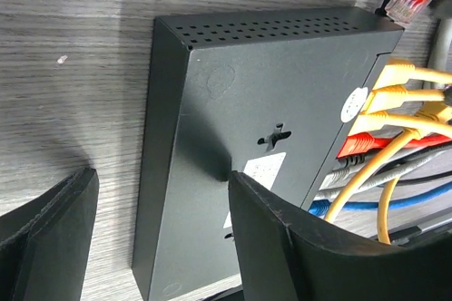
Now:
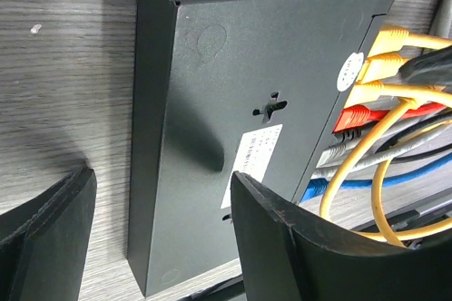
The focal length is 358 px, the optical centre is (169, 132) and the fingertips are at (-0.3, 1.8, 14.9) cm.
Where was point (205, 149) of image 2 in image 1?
[212, 172]
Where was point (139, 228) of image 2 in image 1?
[145, 239]
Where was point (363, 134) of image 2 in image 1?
[367, 160]
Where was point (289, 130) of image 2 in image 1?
[293, 157]
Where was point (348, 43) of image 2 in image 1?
[352, 80]
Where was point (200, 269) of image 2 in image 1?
[201, 283]
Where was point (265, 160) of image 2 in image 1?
[268, 185]
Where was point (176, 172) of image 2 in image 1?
[183, 192]
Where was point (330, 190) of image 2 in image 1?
[333, 209]
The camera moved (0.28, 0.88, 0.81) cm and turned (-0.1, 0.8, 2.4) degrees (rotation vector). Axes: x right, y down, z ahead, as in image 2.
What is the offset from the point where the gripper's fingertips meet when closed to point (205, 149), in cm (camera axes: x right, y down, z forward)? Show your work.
Same point in image 1: (212, 172)
Lens distortion: small
Without the rotation = (212, 172) rotated by (0.1, -0.8, -2.4) degrees = (209, 170)
Shift in y = 170 − 149 = 21 px
Pixels from centre = 170 − 132 = 38 px
Depth = (focal length × move down − pixels from centre × move ahead) / shift = (358 × 0.88 − 38 × 0.81) / 21 = (315.04 − 30.78) / 21 = 284.26 / 21 = 13.5 cm
Right of the camera = (x − centre x) × depth / focal length = (205 − 169) × 13.5 / 358 = 1.4 cm
Down from the camera = (y − centre y) × depth / focal length = (149 − 132) × 13.5 / 358 = 0.6 cm
Offset = (right, down, depth) − fingertips = (1.4, 0.6, 13.5) − (-0.3, 1.8, 14.9) = (1.7, -1.2, -1.4) cm
Would closing now pinch that exact spot? no
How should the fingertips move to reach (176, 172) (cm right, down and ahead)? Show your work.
Same point in image 1: (183, 192)
Lens distortion: small
Without the rotation = (183, 192) rotated by (0.1, -0.8, -2.4) degrees = (180, 191)
Shift in y = 191 − 172 = 19 px
Pixels from centre = 191 − 132 = 59 px
Depth = (focal length × move down − pixels from centre × move ahead) / shift = (358 × 0.88 − 59 × 0.81) / 19 = (315.04 − 47.79) / 19 = 267.25 / 19 = 14.1 cm
Right of the camera = (x − centre x) × depth / focal length = (176 − 169) × 14.1 / 358 = 0.3 cm
Down from the camera = (y − centre y) × depth / focal length = (172 − 132) × 14.1 / 358 = 1.6 cm
Offset = (right, down, depth) − fingertips = (0.3, 1.6, 14.1) − (-0.3, 1.8, 14.9) = (0.6, -0.2, -0.8) cm
Would closing now pinch that exact spot? yes
